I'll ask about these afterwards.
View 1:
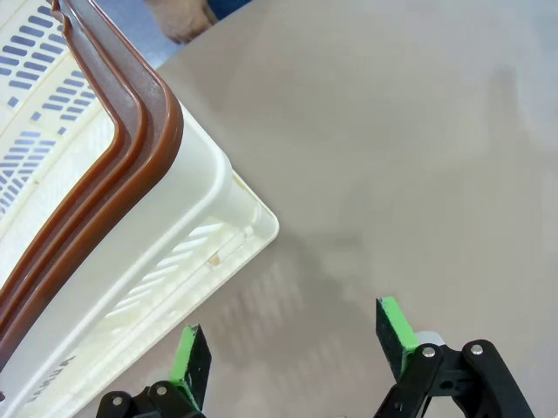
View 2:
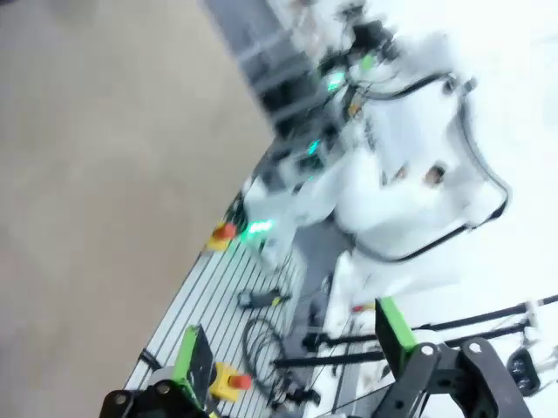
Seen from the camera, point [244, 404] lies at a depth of 0.776 metres.
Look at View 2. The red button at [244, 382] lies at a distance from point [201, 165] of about 0.520 metres.
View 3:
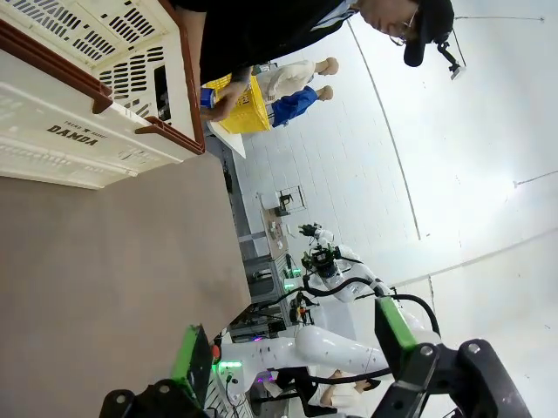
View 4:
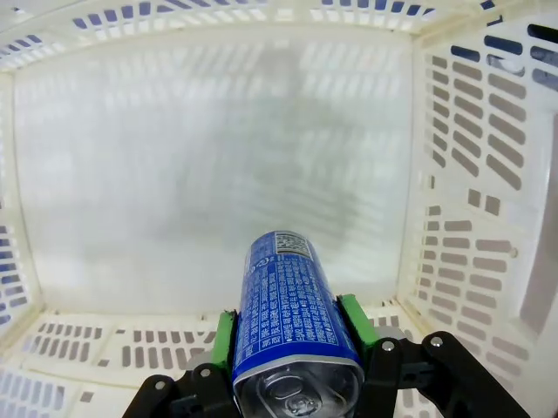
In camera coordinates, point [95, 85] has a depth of 0.197 metres.
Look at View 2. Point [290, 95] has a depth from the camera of 2.614 metres.
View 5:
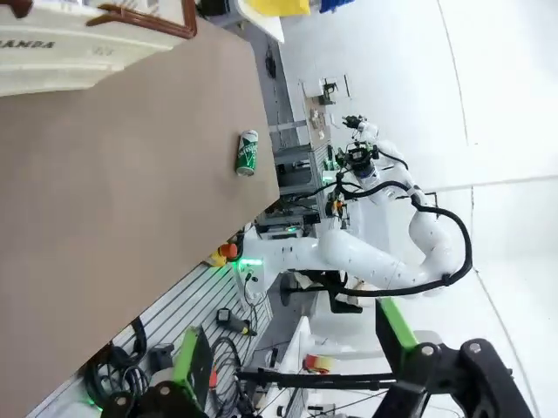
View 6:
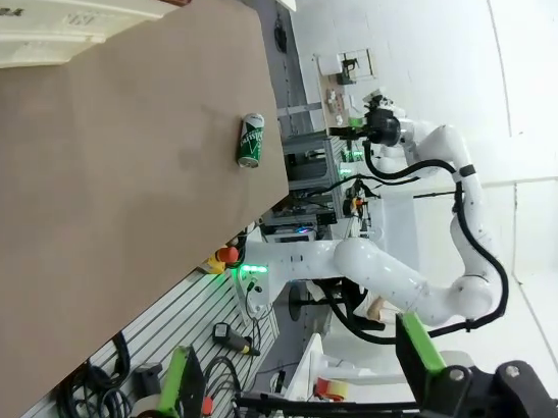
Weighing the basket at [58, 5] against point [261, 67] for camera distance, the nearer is the basket at [58, 5].
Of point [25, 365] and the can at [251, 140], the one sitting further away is the can at [251, 140].
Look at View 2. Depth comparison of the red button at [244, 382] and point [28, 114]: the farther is the red button at [244, 382].
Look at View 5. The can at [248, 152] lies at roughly 0.801 metres from the camera.
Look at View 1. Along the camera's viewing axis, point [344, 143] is 0.284 metres out.
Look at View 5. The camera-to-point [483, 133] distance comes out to 3.641 metres.
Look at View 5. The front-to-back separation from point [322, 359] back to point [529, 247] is 2.602 metres.
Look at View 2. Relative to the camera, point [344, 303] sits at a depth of 1.269 metres.
